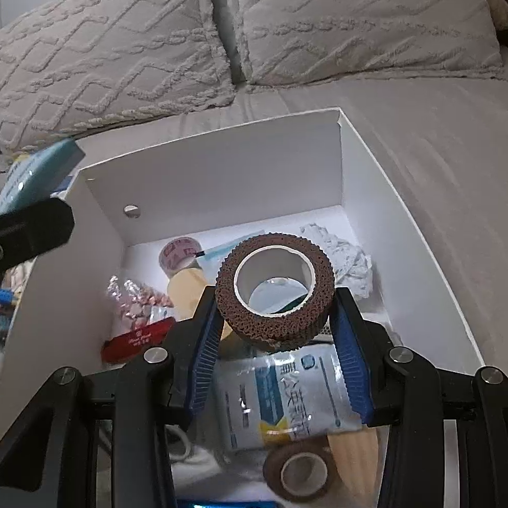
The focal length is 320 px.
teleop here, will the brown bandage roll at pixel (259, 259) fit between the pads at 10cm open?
Yep.
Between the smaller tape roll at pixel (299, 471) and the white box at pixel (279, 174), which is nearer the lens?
smaller tape roll
